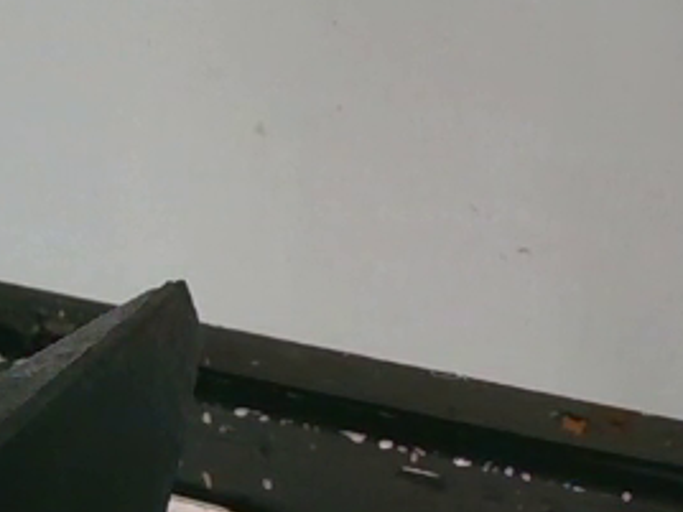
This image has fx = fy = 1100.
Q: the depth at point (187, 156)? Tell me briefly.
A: The distance from the camera to point (187, 156) is 0.472 m.
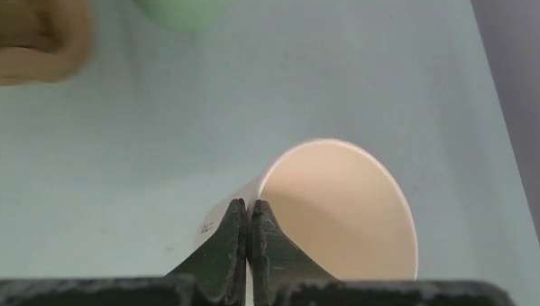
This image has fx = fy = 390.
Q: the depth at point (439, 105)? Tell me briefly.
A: The distance from the camera to point (439, 105) is 0.539 m.
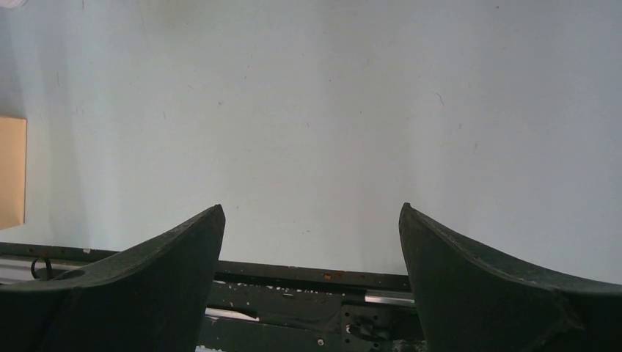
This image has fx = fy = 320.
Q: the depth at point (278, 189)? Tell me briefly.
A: The distance from the camera to point (278, 189) is 0.471 m.
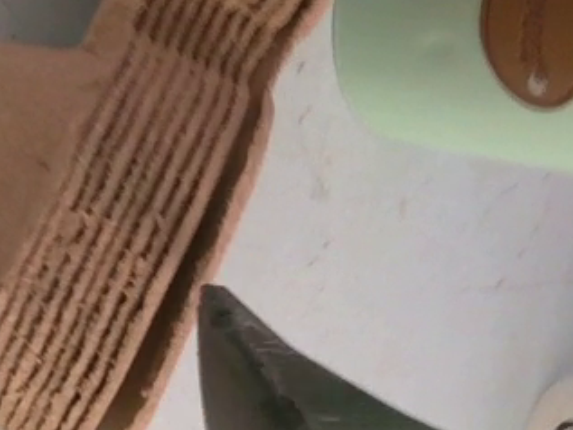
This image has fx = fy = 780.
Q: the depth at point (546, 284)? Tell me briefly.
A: The distance from the camera to point (546, 284) is 0.446 m.
